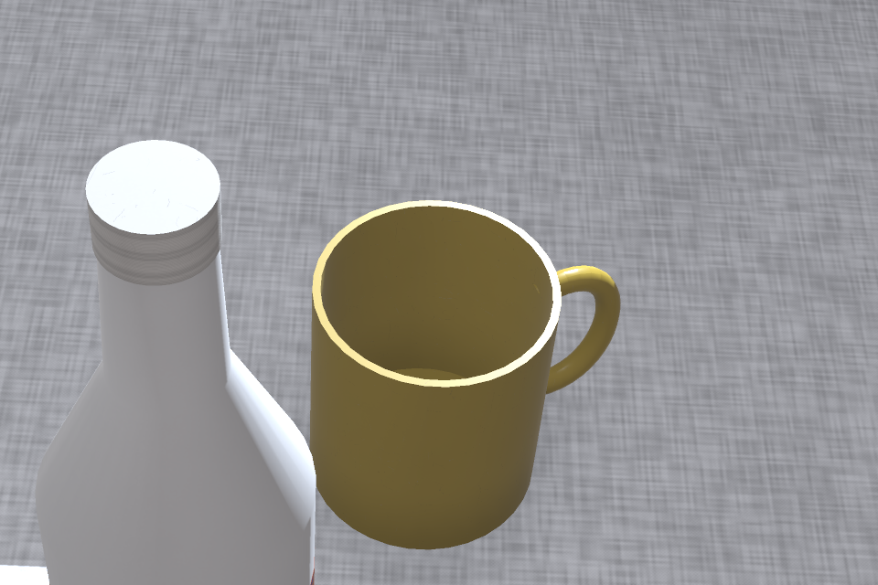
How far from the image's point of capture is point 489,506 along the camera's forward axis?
69.2 centimetres

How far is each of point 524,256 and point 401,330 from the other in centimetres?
8.0

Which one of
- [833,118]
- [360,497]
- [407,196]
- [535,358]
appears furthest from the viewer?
[833,118]

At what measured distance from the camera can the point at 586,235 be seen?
2.688ft

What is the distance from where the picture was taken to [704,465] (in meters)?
0.736

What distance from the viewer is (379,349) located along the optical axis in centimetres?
73.9

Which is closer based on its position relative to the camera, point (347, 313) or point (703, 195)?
point (347, 313)

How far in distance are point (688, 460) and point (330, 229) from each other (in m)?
0.195

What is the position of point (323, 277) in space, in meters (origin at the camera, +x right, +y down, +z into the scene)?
(-0.043, -0.006, 0.660)

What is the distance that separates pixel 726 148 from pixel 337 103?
19.0 centimetres

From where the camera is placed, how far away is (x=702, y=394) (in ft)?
2.498

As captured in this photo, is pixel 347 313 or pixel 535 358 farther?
pixel 347 313

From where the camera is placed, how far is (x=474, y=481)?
0.672m

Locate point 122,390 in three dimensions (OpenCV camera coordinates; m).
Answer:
(-0.078, 0.024, 0.438)

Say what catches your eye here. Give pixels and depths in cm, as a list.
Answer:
- mug [438,325]: 73.5 cm

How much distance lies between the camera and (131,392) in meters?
0.436

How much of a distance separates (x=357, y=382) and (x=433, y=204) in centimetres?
8.4

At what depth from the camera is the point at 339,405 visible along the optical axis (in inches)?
25.84
